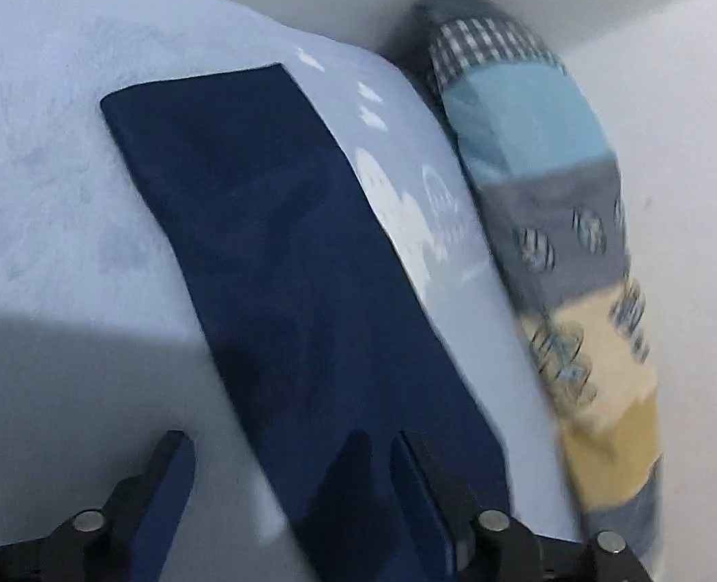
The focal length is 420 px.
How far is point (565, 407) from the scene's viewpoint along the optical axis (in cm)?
40.6

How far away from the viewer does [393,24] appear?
1.291 ft

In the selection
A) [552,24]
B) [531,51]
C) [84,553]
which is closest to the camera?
[84,553]

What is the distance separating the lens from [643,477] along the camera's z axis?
1.235 ft

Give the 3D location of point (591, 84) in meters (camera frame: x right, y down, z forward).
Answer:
(0.506, -0.441, 0.721)

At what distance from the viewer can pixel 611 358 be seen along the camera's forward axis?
38.0cm

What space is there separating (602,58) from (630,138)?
178 millimetres

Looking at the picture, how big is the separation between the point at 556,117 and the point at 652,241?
57.5 cm

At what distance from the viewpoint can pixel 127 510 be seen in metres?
0.060

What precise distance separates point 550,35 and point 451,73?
41.9 cm

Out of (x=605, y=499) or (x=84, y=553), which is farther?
(x=605, y=499)

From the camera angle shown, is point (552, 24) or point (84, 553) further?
point (552, 24)

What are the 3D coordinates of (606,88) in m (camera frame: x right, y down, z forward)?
(0.536, -0.433, 0.706)

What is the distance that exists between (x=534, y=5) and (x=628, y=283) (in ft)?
1.366

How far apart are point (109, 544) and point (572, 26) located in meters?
0.894

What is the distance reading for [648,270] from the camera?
75.5 centimetres

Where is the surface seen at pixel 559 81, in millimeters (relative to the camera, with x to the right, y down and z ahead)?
(214, -218, 363)

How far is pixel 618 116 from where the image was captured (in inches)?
28.00

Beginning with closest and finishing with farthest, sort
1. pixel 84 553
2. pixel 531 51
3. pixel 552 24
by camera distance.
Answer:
pixel 84 553 < pixel 531 51 < pixel 552 24

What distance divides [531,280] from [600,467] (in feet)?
0.779

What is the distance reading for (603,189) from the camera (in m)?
0.369

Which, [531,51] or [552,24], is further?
[552,24]

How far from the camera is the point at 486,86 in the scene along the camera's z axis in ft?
1.222
